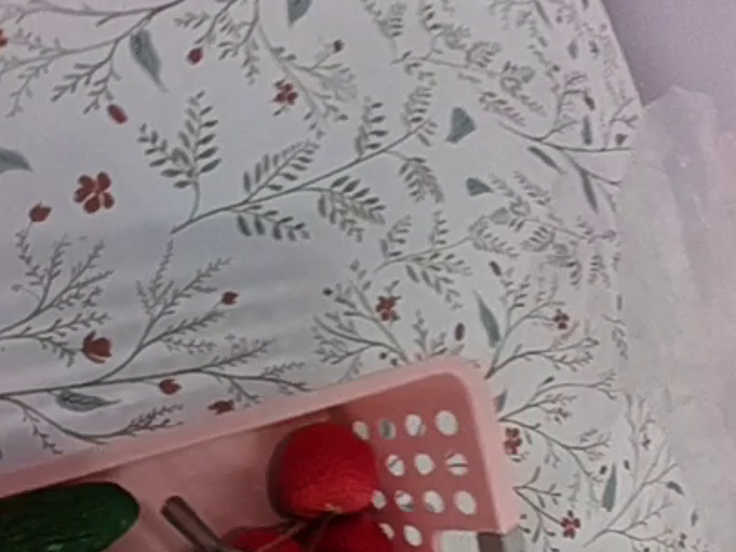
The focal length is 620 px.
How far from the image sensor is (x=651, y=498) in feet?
1.311

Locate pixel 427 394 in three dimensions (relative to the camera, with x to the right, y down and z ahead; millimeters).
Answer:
(21, 41, 210)

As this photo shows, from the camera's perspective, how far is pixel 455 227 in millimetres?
334

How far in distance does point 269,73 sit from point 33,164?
0.122 meters

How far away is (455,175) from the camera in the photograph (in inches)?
13.61

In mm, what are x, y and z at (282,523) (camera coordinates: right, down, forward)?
(-33, 97, 228)

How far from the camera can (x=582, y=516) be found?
0.348 metres

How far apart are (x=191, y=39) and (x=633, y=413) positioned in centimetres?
36.7

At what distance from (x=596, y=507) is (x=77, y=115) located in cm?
36.3

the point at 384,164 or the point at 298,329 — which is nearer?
the point at 298,329

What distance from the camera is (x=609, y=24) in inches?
21.35

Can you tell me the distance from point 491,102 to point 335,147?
138 millimetres

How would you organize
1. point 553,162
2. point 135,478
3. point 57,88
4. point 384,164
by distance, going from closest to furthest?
point 135,478, point 57,88, point 384,164, point 553,162

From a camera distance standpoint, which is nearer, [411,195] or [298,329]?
[298,329]

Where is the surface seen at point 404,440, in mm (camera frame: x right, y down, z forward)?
(14, 60, 222)

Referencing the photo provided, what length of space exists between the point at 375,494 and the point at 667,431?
300 millimetres

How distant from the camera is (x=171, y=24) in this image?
10.23 inches

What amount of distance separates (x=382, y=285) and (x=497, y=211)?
104mm

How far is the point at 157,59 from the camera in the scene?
25.2 cm

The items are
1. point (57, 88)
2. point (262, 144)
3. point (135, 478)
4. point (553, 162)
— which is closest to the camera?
point (135, 478)

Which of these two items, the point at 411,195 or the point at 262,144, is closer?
the point at 262,144

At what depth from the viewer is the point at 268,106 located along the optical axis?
281 millimetres

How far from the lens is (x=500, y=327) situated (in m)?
0.338
